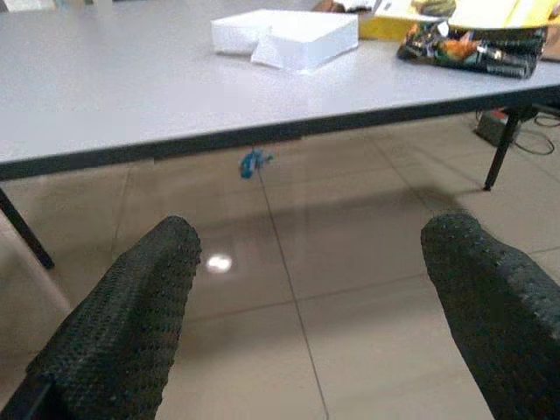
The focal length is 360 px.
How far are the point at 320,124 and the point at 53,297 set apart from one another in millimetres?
1089

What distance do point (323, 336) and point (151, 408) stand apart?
903mm

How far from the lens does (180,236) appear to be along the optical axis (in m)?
0.089

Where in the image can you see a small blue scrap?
(255, 161)

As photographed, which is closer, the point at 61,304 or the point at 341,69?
the point at 341,69

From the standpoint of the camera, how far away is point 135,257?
7.6 centimetres

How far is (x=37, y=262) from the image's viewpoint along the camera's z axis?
3.880ft

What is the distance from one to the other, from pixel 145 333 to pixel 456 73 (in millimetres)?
395

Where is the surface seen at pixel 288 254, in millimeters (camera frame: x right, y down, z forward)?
(23, 139, 1133)

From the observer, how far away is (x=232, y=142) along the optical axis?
0.305 m

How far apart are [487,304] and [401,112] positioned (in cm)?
27.8

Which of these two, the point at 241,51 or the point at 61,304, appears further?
the point at 61,304

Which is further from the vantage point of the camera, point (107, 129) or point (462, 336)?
point (107, 129)

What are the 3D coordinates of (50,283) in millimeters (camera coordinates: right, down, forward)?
(-722, 230, 1107)

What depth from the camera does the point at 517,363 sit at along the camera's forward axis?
0.063 meters

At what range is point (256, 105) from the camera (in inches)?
12.99

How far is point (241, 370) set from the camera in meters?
0.862

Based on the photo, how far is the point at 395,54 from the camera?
1.375 feet
